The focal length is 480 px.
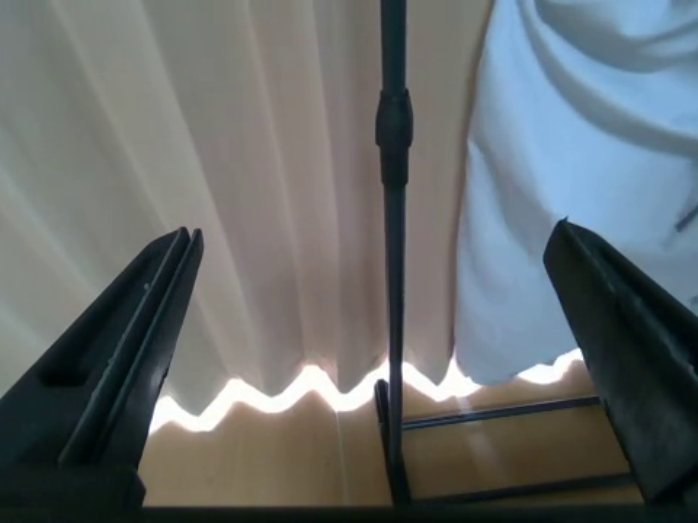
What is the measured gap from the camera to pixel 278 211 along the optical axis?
0.67 m

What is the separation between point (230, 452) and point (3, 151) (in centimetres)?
73.0

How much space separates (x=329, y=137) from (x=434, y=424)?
70.0 centimetres

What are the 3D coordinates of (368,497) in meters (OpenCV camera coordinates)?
(0.037, 0.468, 0.935)

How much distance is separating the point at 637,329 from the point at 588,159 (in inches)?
18.45

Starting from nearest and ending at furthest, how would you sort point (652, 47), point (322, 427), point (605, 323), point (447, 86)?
1. point (605, 323)
2. point (652, 47)
3. point (447, 86)
4. point (322, 427)

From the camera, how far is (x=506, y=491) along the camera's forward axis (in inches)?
36.68

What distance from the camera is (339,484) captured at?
95.7cm

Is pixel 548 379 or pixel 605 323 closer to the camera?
pixel 605 323

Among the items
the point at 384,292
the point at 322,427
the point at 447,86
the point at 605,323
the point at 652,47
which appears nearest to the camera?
the point at 605,323

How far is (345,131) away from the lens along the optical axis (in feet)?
1.99

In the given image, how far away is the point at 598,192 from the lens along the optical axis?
55.2 cm

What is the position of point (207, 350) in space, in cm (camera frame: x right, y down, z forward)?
(-27.4, 17.2, 90.4)

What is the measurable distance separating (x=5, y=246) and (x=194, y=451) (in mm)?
589

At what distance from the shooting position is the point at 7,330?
78.3 cm

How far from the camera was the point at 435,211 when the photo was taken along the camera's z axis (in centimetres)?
75.3

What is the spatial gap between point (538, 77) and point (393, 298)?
29.8cm

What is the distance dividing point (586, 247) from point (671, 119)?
0.42m

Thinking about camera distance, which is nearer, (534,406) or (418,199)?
(418,199)

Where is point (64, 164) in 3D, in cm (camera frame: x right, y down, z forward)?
(-35.5, -12.1, 57.8)

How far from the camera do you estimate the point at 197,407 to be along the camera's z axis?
105.7cm

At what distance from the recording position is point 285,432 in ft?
3.40

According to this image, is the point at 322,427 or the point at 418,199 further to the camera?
the point at 322,427
